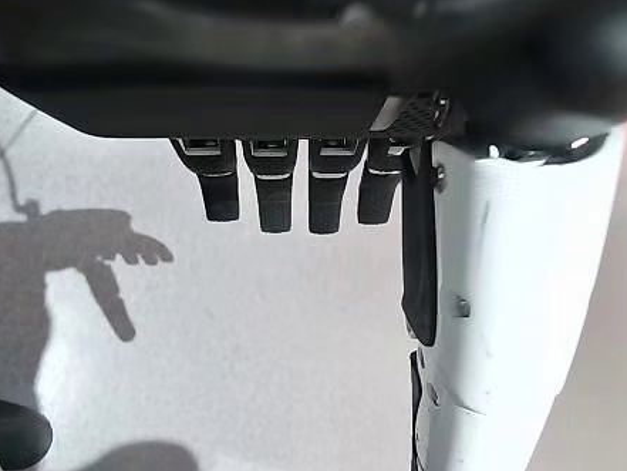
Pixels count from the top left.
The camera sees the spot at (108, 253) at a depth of 58.8 centimetres.
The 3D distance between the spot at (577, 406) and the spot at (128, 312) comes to 107.6 centimetres.
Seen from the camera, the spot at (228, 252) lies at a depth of 67.2 centimetres.
